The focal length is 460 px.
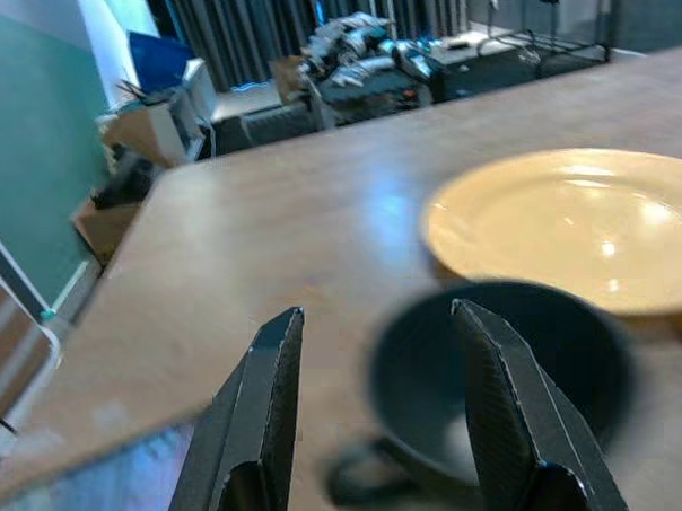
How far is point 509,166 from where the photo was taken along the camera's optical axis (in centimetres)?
37.8

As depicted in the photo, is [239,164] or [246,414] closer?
[246,414]

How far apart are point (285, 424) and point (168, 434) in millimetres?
169

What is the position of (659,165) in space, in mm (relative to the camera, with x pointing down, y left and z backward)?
(-66, -232, -329)

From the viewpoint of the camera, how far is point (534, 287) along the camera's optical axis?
7.38 inches

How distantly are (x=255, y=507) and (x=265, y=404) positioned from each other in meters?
0.01

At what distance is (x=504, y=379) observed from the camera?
0.08 meters

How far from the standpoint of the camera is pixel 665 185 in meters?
0.31

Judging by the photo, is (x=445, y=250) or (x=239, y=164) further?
(x=239, y=164)

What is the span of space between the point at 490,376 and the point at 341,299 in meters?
0.22

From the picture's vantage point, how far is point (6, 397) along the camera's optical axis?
0.74 m

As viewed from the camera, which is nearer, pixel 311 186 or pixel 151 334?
pixel 151 334

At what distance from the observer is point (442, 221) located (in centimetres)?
32.2

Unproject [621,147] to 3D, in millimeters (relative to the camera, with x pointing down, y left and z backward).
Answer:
(-94, -244, -394)

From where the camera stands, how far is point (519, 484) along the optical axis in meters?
0.07

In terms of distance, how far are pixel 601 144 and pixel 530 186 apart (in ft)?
0.36

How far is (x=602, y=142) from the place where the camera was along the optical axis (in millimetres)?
411
